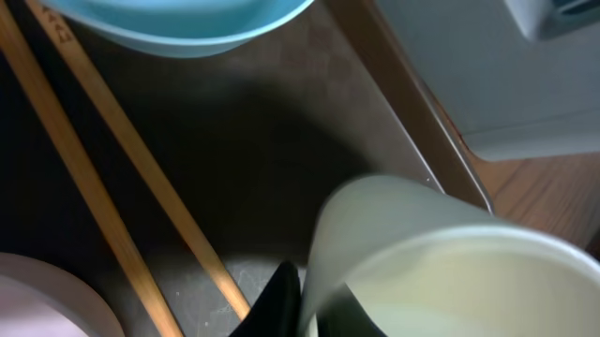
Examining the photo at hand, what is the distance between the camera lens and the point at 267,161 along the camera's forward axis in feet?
0.456

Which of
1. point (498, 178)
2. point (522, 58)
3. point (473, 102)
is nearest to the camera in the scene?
point (522, 58)

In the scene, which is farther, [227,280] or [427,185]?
[427,185]

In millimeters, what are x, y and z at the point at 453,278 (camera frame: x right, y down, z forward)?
(59, 43, 118)

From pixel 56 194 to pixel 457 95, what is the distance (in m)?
0.190

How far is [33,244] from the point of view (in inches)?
4.25

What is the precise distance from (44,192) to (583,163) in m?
0.328

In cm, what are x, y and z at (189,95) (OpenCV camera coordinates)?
(-4.7, -3.1, 12.7)

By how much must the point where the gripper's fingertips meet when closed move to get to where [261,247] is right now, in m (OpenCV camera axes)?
(-0.018, 0.002, 0.043)

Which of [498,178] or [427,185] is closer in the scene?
[427,185]

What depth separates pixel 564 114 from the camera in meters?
0.137

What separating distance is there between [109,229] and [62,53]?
6.7cm

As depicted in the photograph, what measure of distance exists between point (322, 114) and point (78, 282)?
12.2 cm

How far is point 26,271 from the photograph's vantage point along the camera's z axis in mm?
107

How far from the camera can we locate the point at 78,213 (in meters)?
0.112

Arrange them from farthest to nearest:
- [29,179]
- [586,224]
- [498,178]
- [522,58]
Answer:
1. [586,224]
2. [498,178]
3. [522,58]
4. [29,179]

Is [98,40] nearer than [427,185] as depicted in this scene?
Yes

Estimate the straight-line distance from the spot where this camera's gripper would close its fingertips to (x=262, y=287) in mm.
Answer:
51

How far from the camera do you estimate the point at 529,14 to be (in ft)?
0.392

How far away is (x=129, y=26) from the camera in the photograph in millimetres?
116

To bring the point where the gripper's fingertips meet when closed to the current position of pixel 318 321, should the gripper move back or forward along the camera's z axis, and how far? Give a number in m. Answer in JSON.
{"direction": "back", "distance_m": 0.030}

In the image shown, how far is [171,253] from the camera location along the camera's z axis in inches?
4.89

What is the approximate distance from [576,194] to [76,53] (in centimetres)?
31.5

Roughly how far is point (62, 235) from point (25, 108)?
47 millimetres

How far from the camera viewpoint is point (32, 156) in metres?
0.108

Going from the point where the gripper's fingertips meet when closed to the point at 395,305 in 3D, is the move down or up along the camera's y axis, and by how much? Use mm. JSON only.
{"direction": "down", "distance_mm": 21}

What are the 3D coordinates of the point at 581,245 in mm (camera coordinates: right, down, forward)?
(211, 58, 227)
